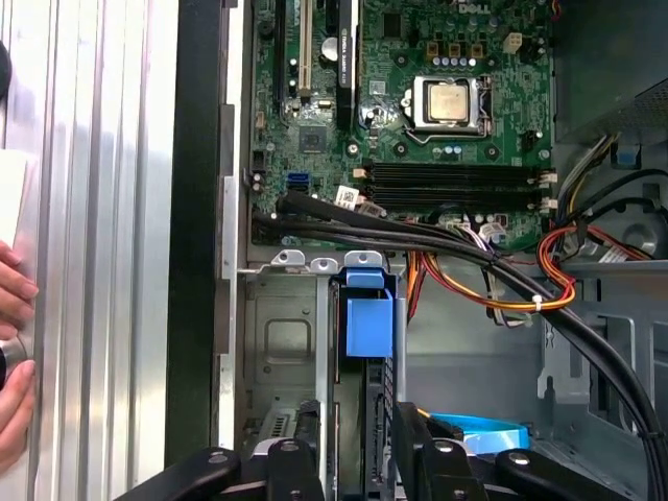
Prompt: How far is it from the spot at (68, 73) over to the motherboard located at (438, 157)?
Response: 320 mm

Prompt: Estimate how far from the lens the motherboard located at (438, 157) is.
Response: 332 mm

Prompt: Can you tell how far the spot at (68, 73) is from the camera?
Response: 347 mm

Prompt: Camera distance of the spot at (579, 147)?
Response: 345 mm

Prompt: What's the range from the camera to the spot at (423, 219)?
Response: 317 mm

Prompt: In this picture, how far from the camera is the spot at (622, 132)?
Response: 317 mm

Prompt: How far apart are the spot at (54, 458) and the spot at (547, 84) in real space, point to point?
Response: 510 mm

